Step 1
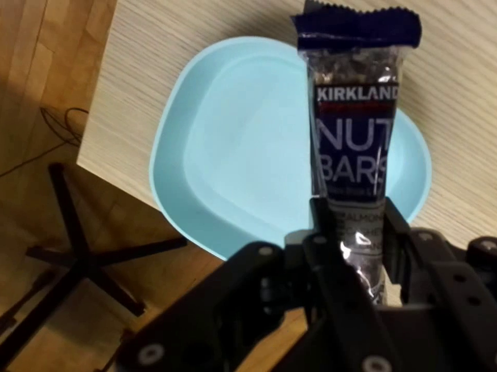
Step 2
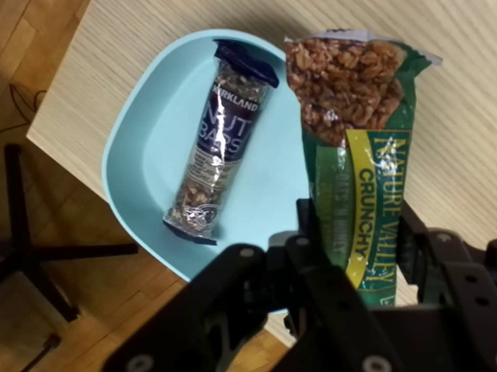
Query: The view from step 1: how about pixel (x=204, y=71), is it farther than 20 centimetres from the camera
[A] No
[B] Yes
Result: B
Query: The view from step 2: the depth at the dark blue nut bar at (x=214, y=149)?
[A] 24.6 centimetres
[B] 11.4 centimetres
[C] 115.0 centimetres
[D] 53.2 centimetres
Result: A
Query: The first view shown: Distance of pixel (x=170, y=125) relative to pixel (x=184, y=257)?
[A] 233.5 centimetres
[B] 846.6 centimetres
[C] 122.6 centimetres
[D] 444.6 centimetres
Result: C
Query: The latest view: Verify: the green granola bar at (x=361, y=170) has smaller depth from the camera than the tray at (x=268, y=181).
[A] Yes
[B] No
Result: A
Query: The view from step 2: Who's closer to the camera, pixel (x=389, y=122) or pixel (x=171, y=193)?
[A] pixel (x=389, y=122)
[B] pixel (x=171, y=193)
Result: A
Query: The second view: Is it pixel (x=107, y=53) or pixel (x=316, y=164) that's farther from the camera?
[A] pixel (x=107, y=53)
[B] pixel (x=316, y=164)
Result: A
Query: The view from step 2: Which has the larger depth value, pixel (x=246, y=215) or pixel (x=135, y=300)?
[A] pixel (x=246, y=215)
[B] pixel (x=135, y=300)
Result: B
